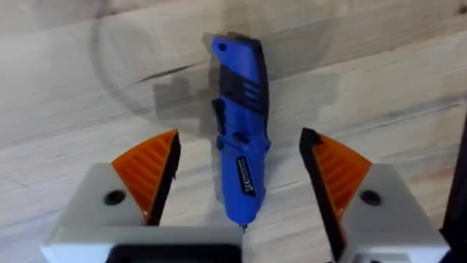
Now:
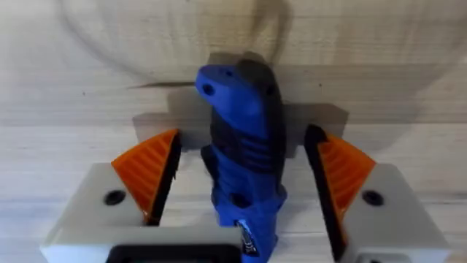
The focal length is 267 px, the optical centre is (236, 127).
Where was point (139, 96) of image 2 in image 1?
[141, 88]
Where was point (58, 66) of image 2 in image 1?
[82, 78]
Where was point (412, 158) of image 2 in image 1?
[341, 93]
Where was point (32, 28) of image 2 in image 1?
[64, 54]
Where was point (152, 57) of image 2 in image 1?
[145, 57]
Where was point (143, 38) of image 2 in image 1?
[138, 45]
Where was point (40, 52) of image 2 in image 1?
[70, 71]
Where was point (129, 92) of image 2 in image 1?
[133, 87]
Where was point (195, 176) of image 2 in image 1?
[193, 149]
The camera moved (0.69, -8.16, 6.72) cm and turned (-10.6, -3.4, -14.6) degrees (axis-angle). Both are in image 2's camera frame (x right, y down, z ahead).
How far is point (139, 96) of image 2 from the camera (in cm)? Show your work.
In image 1: (141, 88)
Lens distortion: small
Without the rotation = (141, 88) rotated by (10.6, 3.4, 14.6) degrees = (173, 15)
Shift in y = 15 - 96 = -81 px
Pixels from centre = 15 - 127 = -112 px
Depth = (focal length * move down - pixels from centre * move ahead) / shift = (267 * (-8.16) - (-112) * 6.72) / (-81) = (-2178.72 - (-752.64)) / (-81) = -1426.08 / (-81) = 17.6 cm
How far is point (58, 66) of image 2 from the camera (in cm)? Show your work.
In image 1: (82, 78)
Lens distortion: small
Without the rotation = (82, 78) rotated by (10.6, 3.4, 14.6) degrees = (117, -10)
Shift in y = -10 - 66 = -76 px
Pixels from centre = -10 - 127 = -137 px
Depth = (focal length * move down - pixels from centre * move ahead) / shift = (267 * (-8.16) - (-137) * 6.72) / (-76) = (-2178.72 - (-920.64)) / (-76) = -1258.08 / (-76) = 16.6 cm
